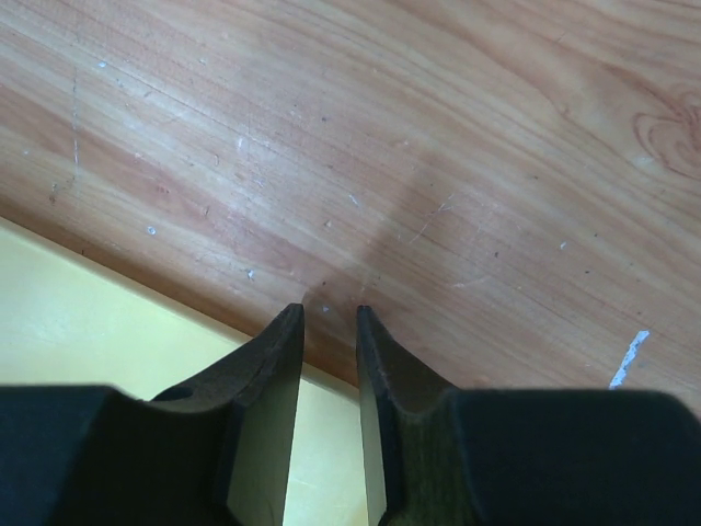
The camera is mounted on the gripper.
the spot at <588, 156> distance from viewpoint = 127 millimeters
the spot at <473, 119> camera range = 128 millimeters
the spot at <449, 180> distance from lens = 134 millimeters
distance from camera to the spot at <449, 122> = 130 millimeters
